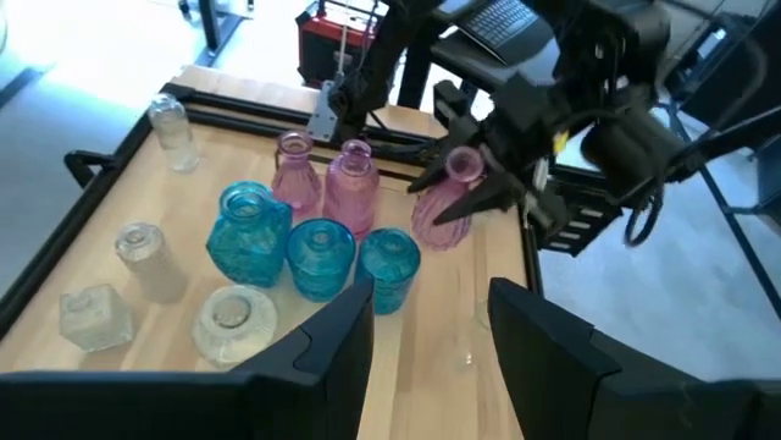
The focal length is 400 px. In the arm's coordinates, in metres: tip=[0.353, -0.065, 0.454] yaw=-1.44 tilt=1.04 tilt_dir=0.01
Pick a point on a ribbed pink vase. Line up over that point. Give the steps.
Ribbed pink vase: at (441, 237)
Going straight down, the gripper lands: below the image
Gap right in the image ~ 0.080 m
Gap up in the image ~ 0.184 m
Image right, in the arm's axes = (cos(yaw), sin(yaw)) = (cos(-1.44), sin(-1.44)) = (0.130, -0.991)
Image up, in the arm's axes = (-sin(yaw), cos(yaw)) = (0.991, 0.130)
Move = gap right * image right + gap up * image up = 0.080 * (0.130, -0.991) + 0.184 * (0.991, 0.130) = (0.193, -0.055) m
Target = tip + move = (0.353, -0.065) + (0.193, -0.055) = (0.546, -0.120) m
Length of the move = sqrt(0.193**2 + (-0.055)**2) = 0.201 m
Lined up before the move (within 0.02 m)? 0.201 >= 0.02, so no
